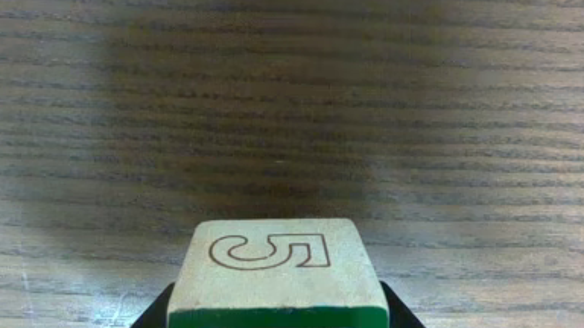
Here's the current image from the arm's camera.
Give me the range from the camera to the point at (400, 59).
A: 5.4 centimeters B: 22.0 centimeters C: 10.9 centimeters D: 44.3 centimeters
C
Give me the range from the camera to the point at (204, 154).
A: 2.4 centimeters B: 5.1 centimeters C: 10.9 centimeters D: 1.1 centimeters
C
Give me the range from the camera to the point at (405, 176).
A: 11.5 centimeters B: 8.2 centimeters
A
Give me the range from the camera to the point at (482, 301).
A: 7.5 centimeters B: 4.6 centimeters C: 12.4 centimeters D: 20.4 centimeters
C
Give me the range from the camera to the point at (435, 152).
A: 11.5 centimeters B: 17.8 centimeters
A
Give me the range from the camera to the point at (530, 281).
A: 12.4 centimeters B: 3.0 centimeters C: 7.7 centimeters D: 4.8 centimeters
A
